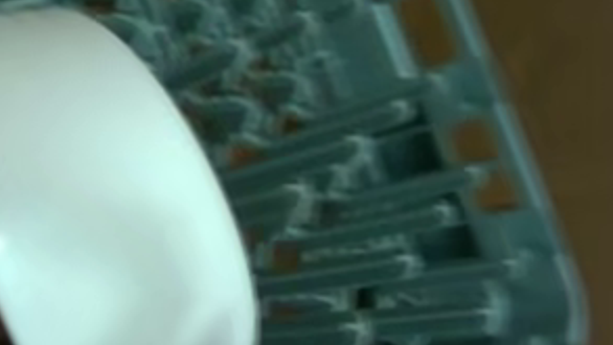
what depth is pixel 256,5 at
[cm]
About 36.6 cm.
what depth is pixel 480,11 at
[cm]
About 55.1 cm.
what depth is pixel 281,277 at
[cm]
About 35.3 cm.
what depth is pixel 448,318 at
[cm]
About 43.8 cm.
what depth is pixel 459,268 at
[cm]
About 44.7 cm.
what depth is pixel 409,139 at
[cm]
About 43.9 cm.
